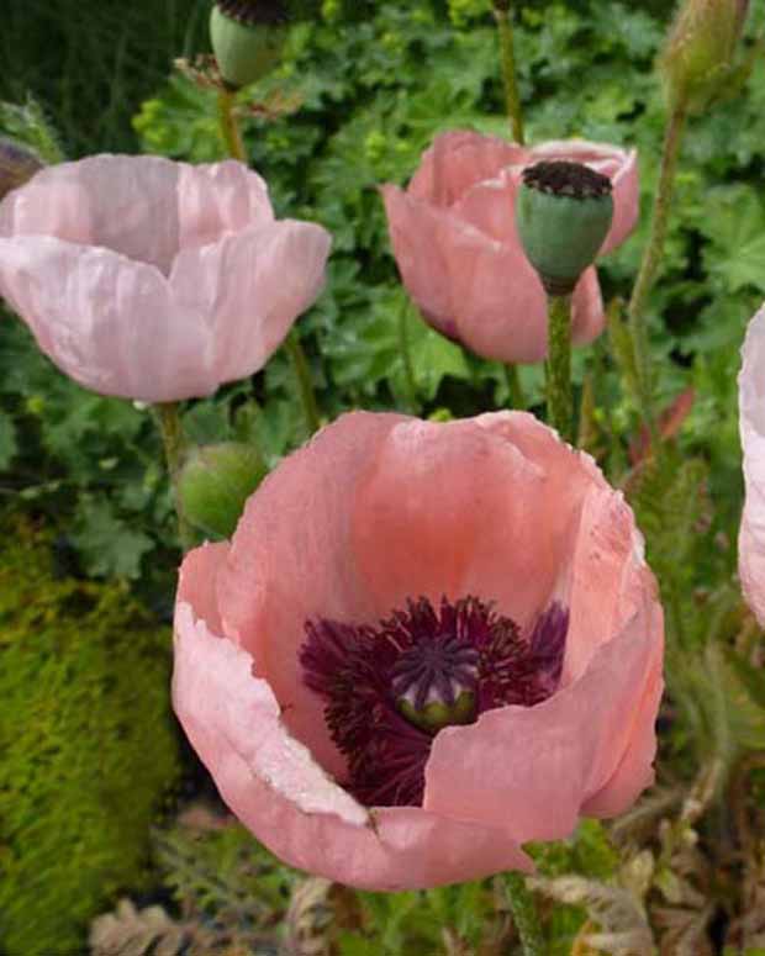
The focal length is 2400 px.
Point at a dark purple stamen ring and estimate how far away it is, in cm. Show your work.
Location: (423, 684)
Opposite edges: (327, 725), (566, 622)
Size in pixels = sqrt((566 - 327)^2 + (725 - 622)^2) = 260 px
Real size ≈ 5.5 cm
Depth = focal length * real size / size in pixels = 2400 * 5.5 / 260 = 50.8 cm
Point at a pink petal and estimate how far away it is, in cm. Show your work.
Location: (302, 565)
Opposite edges: (290, 730), (334, 422)
Size in pixels = sqrt((334 - 290)^2 + (730 - 422)^2) = 311 px
Real size ≈ 6.3 cm
Depth = focal length * real size / size in pixels = 2400 * 6.3 / 311 = 48.6 cm
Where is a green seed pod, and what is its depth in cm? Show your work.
Location: (563, 220)
Opposite edges: (558, 295), (565, 160)
Size in pixels = sqrt((565 - 558)^2 + (295 - 160)^2) = 135 px
Real size ≈ 2.8 cm
Depth = focal length * real size / size in pixels = 2400 * 2.8 / 135 = 49.8 cm
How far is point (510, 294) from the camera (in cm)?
58.2
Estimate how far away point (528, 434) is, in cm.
47.4
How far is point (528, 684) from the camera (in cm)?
50.8
